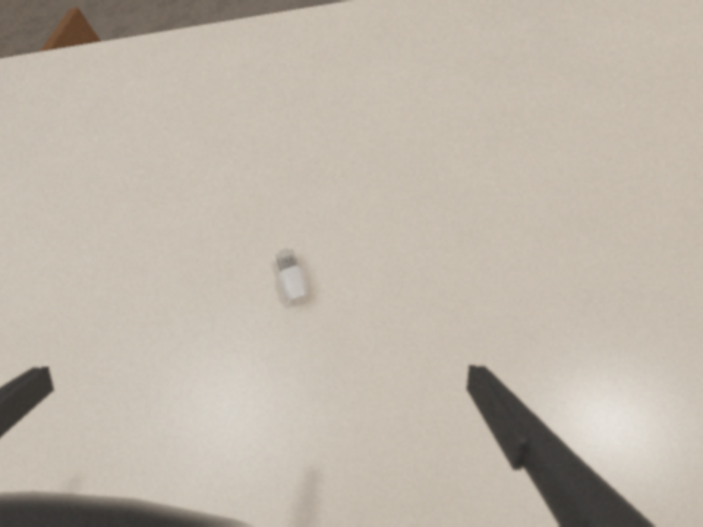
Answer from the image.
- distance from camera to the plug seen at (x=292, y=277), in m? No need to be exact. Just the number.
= 0.23
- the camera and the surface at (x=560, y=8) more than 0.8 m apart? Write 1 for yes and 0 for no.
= 0
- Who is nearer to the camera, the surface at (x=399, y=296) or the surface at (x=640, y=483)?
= surface at (x=640, y=483)
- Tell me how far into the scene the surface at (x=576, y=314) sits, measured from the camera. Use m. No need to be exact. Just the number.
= 0.21
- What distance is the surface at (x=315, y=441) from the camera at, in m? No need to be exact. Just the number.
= 0.20
